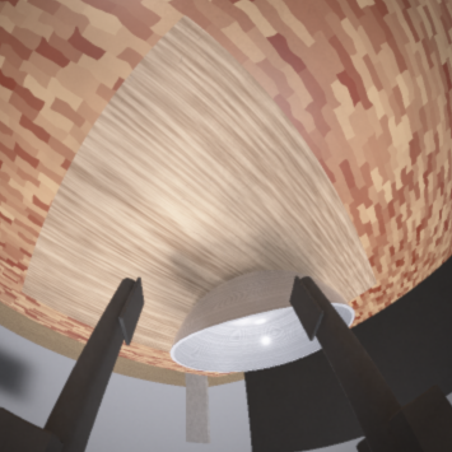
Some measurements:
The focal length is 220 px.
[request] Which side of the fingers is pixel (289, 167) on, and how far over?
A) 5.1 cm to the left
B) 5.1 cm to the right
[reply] B)
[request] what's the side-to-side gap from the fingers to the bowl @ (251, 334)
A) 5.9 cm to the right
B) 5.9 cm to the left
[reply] A)
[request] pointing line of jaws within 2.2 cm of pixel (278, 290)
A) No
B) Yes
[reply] A)
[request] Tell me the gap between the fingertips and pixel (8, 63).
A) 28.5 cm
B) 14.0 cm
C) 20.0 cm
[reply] C)
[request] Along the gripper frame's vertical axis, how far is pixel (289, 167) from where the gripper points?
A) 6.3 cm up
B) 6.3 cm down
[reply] A)
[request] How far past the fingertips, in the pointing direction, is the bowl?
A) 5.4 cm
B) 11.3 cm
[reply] B)
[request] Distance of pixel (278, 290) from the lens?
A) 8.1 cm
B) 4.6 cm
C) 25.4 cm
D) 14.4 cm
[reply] D)
